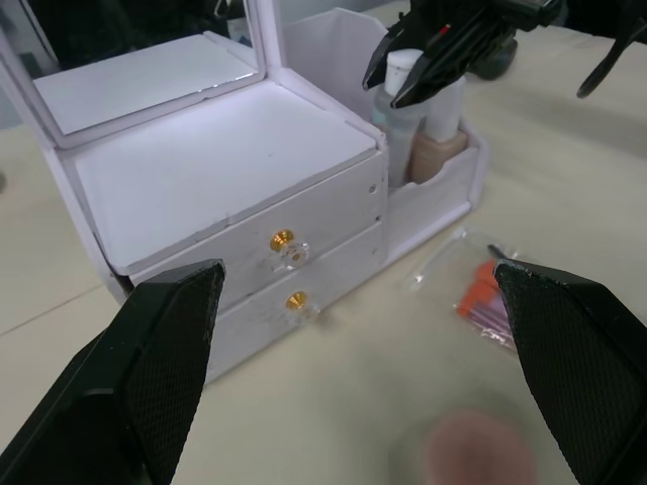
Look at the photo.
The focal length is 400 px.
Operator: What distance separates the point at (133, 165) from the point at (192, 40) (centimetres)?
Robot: 17.1 centimetres
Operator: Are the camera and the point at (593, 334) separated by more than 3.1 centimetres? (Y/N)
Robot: Y
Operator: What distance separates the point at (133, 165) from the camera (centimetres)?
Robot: 24.1 centimetres
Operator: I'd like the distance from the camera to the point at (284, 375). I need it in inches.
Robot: 10.3 inches
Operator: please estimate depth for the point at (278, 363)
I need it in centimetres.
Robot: 26.7 centimetres
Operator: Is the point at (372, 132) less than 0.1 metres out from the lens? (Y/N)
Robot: N
